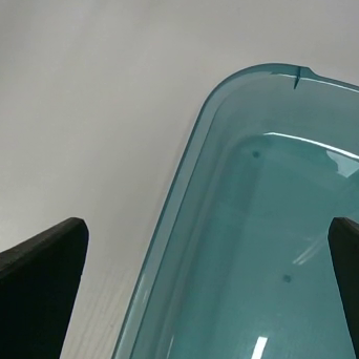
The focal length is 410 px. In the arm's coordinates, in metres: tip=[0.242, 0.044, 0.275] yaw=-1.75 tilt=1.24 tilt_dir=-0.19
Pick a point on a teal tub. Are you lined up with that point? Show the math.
Teal tub: pixel (185, 177)
Where the gripper would land if it went straight down: (196, 290)
Offset right in the image ≈ -0.014 m
Offset up in the image ≈ 0.086 m
Image right, in the arm's axes = (cos(yaw), sin(yaw)) = (cos(-1.75), sin(-1.75)) = (-0.178, -0.984)
Image up, in the arm's axes = (-sin(yaw), cos(yaw)) = (0.984, -0.178)
Move = offset right * image right + offset up * image up = -0.014 * (-0.178, -0.984) + 0.086 * (0.984, -0.178) = (0.087, -0.002) m
Target = tip + move = (0.242, 0.044) + (0.087, -0.002) = (0.329, 0.042) m
Length of the move = sqrt(0.087^2 + (-0.002)^2) = 0.087 m
Lined up (within 0.02 m)? 0.087 >= 0.02, so no
